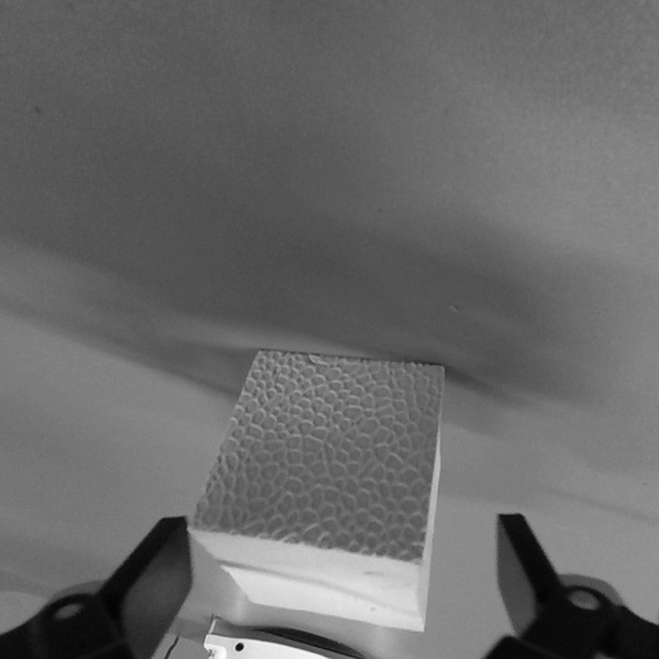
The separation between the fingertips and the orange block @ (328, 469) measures 3.6 cm.
